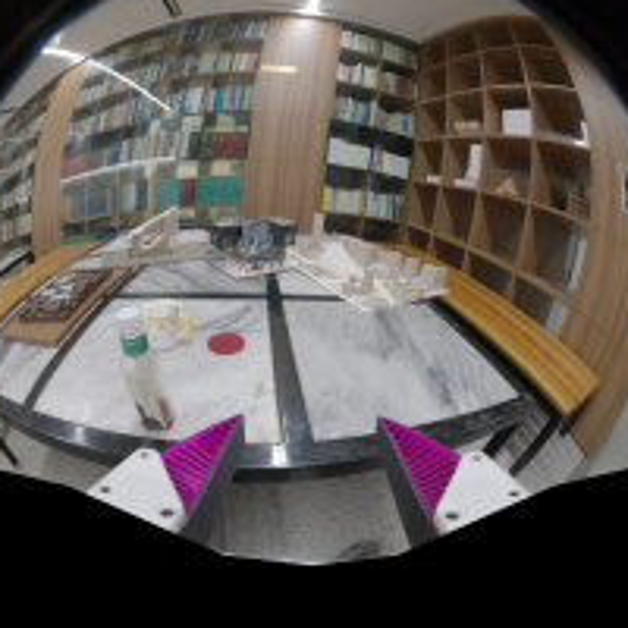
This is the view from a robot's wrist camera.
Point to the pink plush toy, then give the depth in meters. not in view
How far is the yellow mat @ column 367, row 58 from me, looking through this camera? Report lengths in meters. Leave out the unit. no yellow mat visible
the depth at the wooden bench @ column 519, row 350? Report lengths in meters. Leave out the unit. 0.90
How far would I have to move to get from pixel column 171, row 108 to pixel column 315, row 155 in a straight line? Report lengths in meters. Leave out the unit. 1.56
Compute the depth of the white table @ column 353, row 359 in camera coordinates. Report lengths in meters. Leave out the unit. 0.63
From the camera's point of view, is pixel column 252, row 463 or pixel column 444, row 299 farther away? pixel column 444, row 299
